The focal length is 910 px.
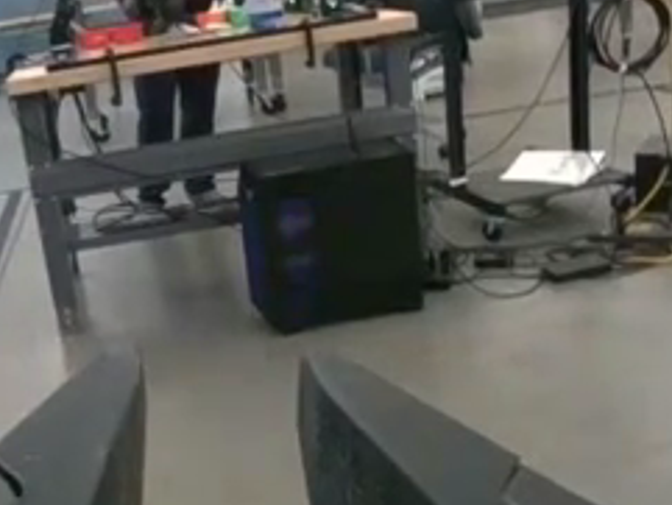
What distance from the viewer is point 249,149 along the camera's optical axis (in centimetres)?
263.4

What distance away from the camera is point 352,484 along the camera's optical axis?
0.09 metres

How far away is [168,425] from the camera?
216.5 cm

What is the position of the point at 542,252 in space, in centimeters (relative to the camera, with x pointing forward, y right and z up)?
(306.3, 62.5, 0.3)

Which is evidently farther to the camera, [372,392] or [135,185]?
[135,185]

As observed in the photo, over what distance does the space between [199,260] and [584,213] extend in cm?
134.0

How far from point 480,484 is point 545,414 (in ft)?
7.11

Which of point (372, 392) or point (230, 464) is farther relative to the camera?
point (230, 464)

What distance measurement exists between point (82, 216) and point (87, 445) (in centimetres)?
296.0

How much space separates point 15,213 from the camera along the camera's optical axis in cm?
388.4

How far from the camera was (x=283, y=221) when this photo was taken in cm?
254.2

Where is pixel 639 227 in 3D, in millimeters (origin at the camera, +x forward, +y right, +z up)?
(3220, 958, 86)

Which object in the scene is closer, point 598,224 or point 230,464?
point 230,464

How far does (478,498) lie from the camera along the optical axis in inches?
2.88

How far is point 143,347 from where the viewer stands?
2.58m

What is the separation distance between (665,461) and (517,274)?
40.32 inches

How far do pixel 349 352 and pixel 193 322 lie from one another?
0.52 m

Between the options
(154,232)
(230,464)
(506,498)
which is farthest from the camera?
(154,232)

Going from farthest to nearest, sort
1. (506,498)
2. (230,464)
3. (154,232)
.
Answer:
(154,232), (230,464), (506,498)

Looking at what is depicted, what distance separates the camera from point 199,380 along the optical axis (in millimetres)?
2379

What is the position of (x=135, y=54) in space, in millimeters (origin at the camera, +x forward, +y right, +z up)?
(2491, -569, 561)

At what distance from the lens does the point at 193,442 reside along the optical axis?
209.5 centimetres

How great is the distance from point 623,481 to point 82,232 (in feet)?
5.36
